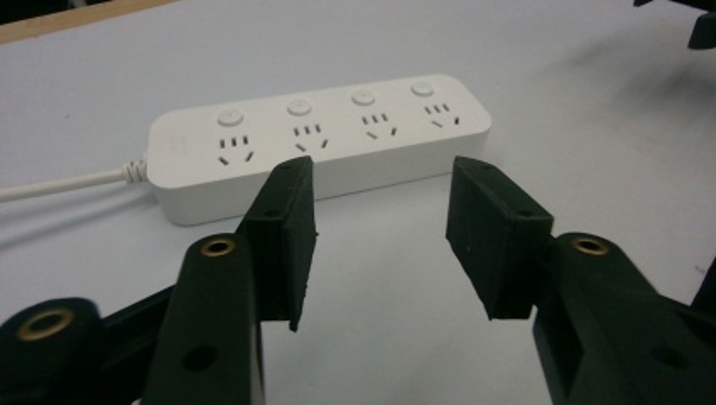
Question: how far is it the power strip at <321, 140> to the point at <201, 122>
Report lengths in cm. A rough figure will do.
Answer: Approx. 7 cm.

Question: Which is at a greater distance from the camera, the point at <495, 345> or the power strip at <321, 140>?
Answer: The power strip at <321, 140>.

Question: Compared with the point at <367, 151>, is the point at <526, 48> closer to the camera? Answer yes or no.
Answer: No.

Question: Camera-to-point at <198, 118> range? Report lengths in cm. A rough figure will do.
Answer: Approx. 22 cm.

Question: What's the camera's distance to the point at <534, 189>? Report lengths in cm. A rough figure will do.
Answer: Approx. 23 cm.

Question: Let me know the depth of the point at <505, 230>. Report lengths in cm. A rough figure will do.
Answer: Approx. 8 cm.

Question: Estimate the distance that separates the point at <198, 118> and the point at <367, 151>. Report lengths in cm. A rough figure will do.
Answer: Approx. 10 cm.

